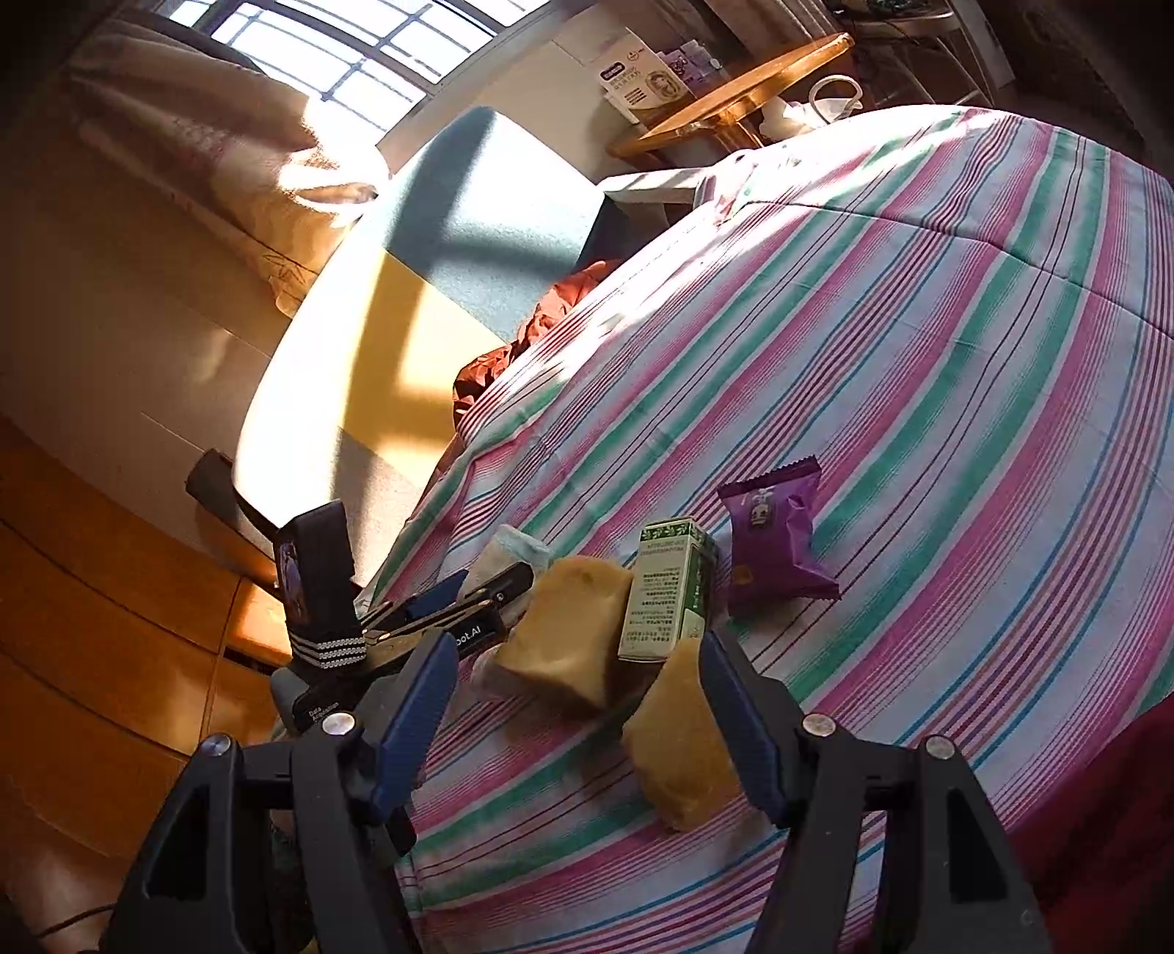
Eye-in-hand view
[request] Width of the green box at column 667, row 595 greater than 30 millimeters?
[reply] yes
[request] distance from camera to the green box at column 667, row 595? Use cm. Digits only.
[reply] 20.6
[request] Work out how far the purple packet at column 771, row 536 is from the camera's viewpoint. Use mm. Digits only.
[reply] 179
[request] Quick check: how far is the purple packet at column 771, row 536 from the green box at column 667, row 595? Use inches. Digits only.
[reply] 2.2
